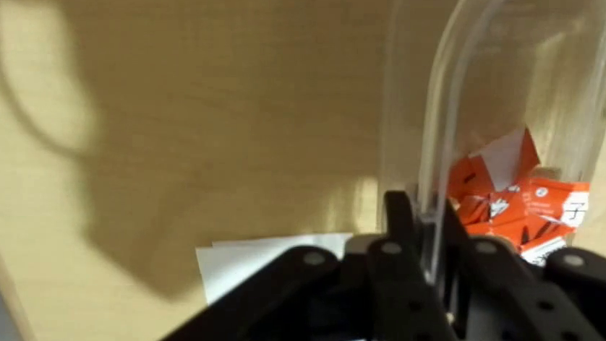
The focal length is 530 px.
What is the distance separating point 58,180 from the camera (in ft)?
1.023

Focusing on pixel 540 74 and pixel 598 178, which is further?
pixel 598 178

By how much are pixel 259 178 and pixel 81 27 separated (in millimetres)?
116

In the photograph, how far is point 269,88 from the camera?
10.41 inches

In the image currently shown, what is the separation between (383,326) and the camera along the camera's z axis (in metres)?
0.094

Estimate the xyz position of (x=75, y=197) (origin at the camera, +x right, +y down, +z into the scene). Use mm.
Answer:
(-133, 16, 316)

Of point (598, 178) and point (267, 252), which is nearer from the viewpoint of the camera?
point (598, 178)

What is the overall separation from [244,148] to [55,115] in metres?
0.103

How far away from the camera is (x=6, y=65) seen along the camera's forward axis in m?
0.280

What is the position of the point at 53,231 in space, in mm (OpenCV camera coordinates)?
(-153, 38, 332)

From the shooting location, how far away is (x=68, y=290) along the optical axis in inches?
14.00

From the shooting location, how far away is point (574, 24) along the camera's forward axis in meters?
0.228

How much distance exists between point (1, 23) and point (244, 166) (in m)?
0.138

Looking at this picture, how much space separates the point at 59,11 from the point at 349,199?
172 mm

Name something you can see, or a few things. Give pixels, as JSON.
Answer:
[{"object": "clear plastic container", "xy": [505, 81]}]

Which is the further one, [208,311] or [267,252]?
[267,252]

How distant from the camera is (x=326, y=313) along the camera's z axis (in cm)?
12.0

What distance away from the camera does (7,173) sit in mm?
314
